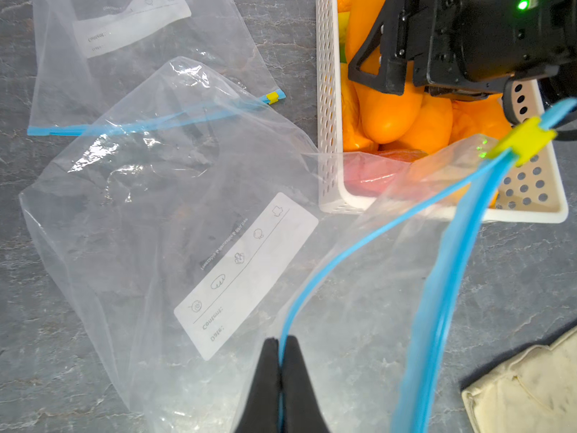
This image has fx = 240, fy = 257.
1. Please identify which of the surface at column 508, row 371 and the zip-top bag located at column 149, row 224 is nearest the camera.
zip-top bag located at column 149, row 224
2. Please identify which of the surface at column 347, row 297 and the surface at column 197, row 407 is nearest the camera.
surface at column 197, row 407
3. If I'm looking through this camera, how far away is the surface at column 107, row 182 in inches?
9.9
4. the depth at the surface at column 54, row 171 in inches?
9.6
